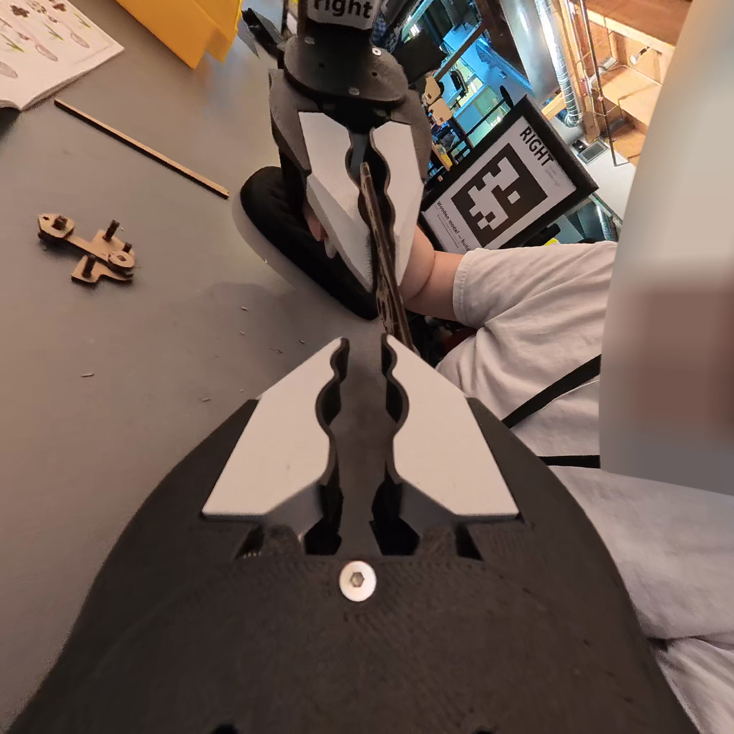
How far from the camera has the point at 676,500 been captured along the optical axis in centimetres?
24.1

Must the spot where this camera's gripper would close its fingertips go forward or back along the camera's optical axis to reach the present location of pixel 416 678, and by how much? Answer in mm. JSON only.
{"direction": "back", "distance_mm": 112}

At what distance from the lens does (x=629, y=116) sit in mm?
4798

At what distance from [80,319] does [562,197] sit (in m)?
0.77

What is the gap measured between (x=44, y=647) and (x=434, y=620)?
12.5 cm

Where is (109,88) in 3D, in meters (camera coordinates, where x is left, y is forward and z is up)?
(0.185, 0.222, 0.201)

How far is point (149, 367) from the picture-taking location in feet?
0.50

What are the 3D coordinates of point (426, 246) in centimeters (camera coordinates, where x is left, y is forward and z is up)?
(-8.4, 43.7, 17.1)

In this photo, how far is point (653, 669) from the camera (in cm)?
4.4

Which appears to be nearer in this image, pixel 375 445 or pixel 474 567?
pixel 474 567

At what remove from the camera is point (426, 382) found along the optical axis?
0.10 m

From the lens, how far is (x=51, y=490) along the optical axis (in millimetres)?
108

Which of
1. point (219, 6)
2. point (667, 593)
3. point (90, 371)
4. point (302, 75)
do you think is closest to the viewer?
point (90, 371)

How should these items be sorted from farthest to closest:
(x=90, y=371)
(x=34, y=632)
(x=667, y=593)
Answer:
1. (x=667, y=593)
2. (x=90, y=371)
3. (x=34, y=632)

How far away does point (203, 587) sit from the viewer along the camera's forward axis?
50 millimetres

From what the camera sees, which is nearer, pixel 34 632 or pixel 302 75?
pixel 34 632

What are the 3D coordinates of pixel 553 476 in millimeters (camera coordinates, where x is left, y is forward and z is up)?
(-44, 72, -25)

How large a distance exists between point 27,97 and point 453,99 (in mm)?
6371

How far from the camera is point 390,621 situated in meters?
0.05

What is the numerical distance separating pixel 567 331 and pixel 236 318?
1.109 feet

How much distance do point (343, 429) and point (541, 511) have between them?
0.18m

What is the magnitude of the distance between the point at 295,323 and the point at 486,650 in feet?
0.77

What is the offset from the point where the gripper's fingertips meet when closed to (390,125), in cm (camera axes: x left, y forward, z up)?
(-1.4, 2.2, 12.3)

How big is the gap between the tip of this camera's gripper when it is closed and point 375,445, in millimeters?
129

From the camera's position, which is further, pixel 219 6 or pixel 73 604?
pixel 219 6

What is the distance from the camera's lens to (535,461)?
7.5 cm

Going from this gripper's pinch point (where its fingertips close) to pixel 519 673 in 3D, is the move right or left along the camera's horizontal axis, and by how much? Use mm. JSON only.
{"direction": "right", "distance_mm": 21}
